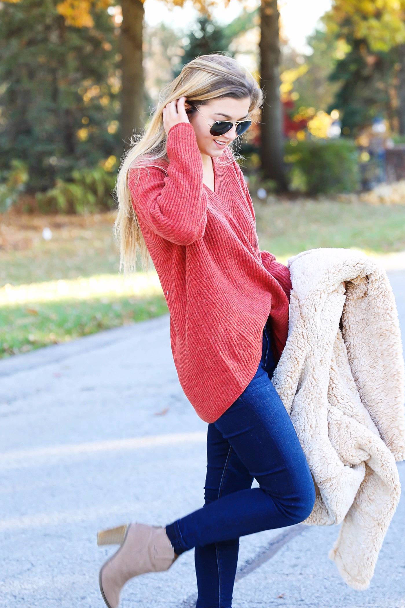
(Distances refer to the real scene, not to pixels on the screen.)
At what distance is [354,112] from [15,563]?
30604mm

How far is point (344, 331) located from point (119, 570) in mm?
1043

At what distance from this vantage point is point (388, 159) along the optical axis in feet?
83.3

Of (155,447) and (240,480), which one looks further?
(155,447)

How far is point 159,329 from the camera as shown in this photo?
8.97m

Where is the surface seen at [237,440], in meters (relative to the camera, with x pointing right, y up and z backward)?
(0.10, -0.39, -2.69)

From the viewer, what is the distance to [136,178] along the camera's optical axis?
2704 mm

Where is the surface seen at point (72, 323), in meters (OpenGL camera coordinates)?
(-1.26, -0.19, -9.07)

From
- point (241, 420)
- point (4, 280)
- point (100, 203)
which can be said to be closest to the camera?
point (241, 420)

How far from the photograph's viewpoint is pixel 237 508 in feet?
8.98

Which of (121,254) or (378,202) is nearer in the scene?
(121,254)

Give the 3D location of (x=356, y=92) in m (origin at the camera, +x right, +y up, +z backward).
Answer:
(5.53, 7.57, -32.98)

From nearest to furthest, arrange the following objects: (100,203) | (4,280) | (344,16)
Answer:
(4,280) < (100,203) < (344,16)

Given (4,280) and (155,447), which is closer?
(155,447)

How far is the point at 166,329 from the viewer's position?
9.02m

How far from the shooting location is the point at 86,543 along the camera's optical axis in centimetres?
422

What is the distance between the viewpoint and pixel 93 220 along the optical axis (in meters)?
19.8

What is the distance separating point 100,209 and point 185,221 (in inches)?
767

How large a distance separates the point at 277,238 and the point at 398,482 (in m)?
12.6

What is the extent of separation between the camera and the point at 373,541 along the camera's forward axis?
9.88 ft

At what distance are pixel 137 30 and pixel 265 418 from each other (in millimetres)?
17191

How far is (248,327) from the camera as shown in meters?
2.69

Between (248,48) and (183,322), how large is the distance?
161ft
